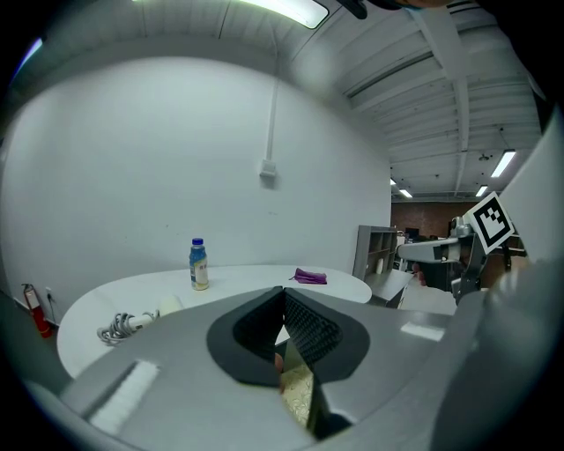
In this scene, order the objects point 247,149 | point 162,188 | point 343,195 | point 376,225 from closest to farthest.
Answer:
point 162,188
point 247,149
point 343,195
point 376,225

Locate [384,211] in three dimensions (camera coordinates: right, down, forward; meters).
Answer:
(1.435, -0.163, 1.589)

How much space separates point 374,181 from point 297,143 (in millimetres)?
1147

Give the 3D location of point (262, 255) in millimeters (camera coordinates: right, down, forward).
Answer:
(-122, 197, 813)

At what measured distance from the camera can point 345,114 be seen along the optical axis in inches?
43.70

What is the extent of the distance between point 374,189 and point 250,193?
1473 millimetres

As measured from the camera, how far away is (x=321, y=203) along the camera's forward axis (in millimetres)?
1004

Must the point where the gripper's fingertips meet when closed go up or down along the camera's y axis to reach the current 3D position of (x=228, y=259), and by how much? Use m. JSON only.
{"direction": "down", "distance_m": 0.153}

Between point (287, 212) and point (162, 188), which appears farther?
point (287, 212)

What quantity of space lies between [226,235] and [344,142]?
1.31 meters

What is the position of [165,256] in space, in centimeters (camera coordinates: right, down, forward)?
(-61.2, 17.5, 55.8)

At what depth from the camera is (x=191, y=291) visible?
424 mm

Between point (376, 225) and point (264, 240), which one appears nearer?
point (264, 240)

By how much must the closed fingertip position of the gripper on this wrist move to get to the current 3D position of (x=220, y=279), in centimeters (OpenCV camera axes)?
(-29.0, 20.7, 44.9)

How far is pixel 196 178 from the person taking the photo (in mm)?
610

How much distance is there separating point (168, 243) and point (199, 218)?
0.706ft

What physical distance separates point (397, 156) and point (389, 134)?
3.200 feet

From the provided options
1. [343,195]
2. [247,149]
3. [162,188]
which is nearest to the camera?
[162,188]

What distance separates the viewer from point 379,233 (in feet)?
4.65

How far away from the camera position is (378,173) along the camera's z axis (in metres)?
1.46

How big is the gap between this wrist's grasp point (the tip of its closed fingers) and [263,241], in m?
0.72

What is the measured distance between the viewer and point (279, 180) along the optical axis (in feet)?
2.72

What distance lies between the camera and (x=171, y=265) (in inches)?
22.59

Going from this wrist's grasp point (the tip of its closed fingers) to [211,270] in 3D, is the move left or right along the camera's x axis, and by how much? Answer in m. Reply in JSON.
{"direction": "left", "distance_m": 0.380}

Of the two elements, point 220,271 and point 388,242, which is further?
point 388,242

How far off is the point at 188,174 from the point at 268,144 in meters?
0.51

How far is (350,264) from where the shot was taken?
49.84 inches
